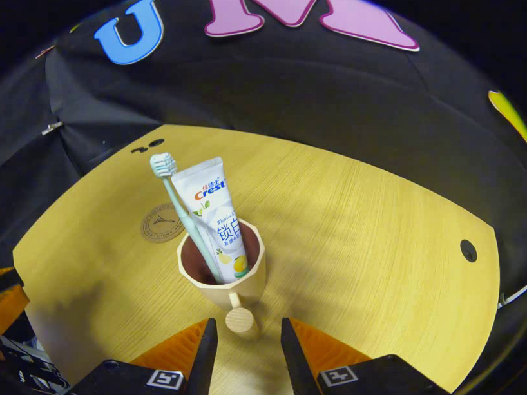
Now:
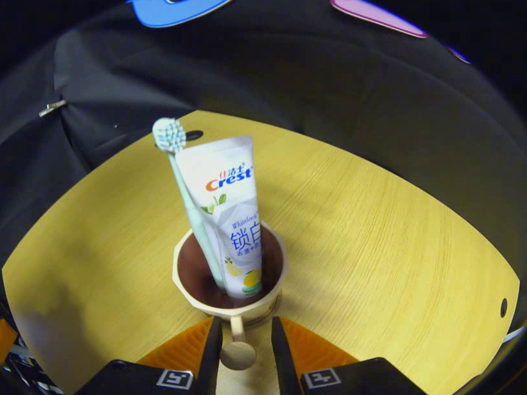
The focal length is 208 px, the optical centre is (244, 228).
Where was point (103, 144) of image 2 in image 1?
[94, 158]
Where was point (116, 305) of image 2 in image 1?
[92, 243]
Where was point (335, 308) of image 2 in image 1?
hidden
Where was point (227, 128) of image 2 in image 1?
[181, 134]
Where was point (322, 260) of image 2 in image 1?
hidden
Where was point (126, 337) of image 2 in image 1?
[93, 261]
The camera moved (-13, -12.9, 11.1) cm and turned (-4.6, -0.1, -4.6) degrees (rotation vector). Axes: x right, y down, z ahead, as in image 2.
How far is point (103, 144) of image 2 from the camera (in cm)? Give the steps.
Match in image 1: (94, 158)
Lens distortion: too large to triangulate
Estimated depth ~ 60.4 cm
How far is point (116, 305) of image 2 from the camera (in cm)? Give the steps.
Match in image 1: (92, 243)
Lens distortion: too large to triangulate
Estimated depth ~ 21.5 cm
